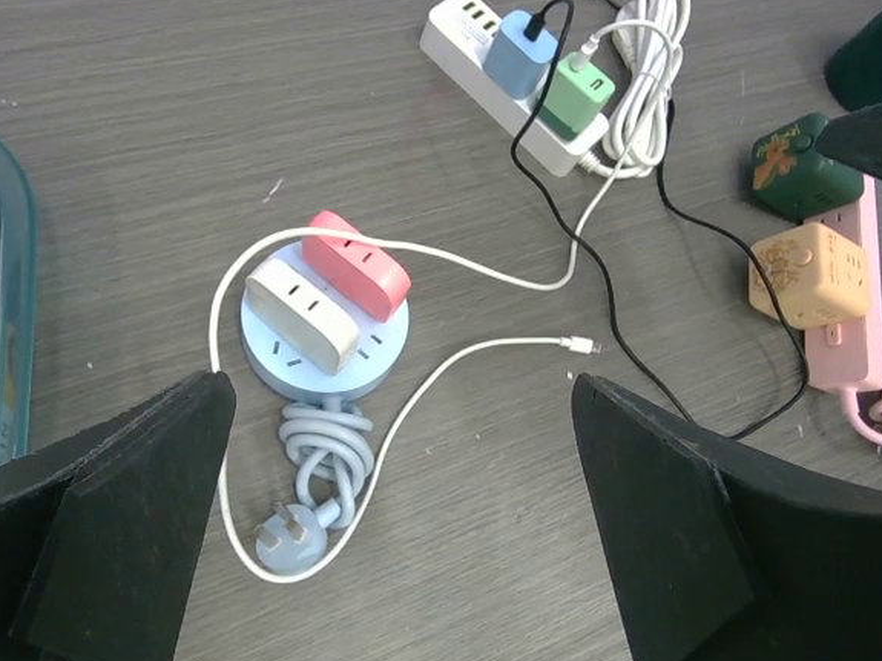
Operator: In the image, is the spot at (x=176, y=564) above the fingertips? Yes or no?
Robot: No
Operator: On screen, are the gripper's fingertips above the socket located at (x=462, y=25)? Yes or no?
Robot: No
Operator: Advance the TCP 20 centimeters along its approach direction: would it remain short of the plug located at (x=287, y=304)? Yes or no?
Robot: No
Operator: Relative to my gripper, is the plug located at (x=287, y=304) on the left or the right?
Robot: left
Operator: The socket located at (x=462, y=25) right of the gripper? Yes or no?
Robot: Yes
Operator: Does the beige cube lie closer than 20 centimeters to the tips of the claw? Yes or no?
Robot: No
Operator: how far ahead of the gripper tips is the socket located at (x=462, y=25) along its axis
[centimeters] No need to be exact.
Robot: 38
